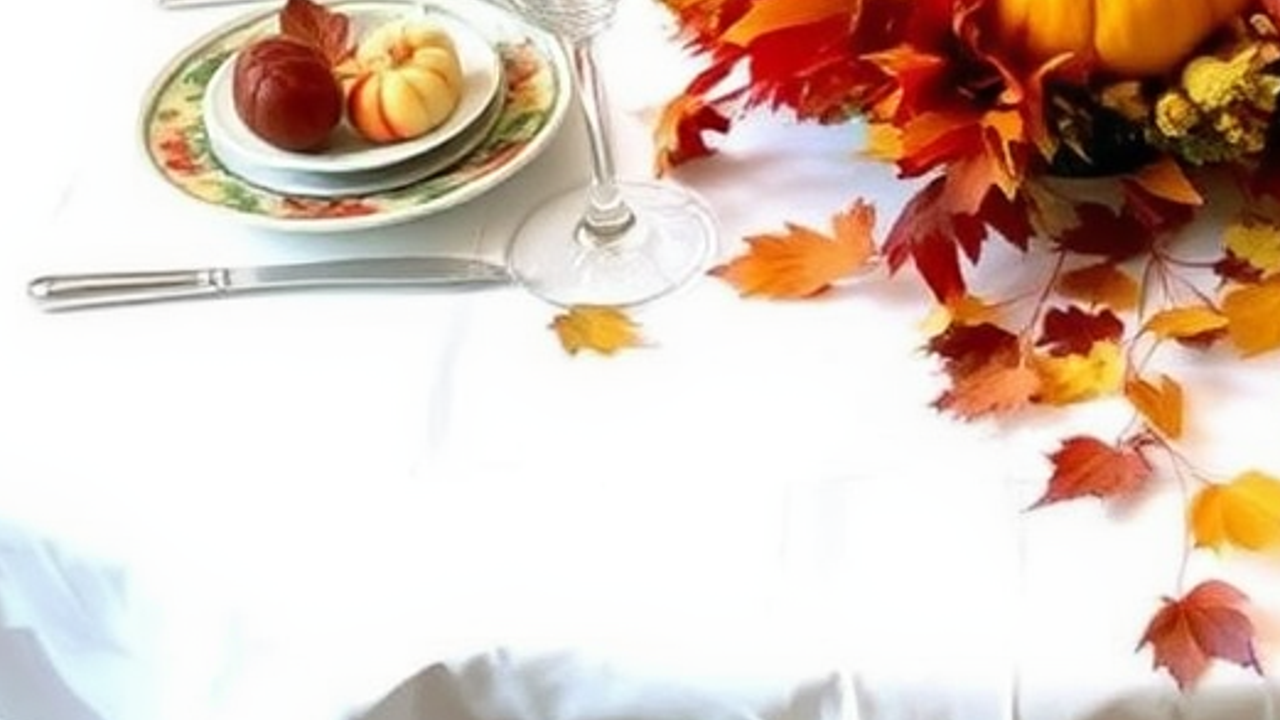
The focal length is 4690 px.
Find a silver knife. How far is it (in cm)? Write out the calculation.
Location: (271, 278)
Endpoints: (28, 291), (504, 271)
Apparent size = √((504 − 28)² + (291 − 271)²) = 476 px
Real size ≈ 17.5 cm
Distance from the camera = focal length × real size / apparent size = 4690 × 17.5 / 476 = 172.4 cm
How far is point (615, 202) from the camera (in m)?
1.73
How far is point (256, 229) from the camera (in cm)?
173.0
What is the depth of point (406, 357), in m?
1.69
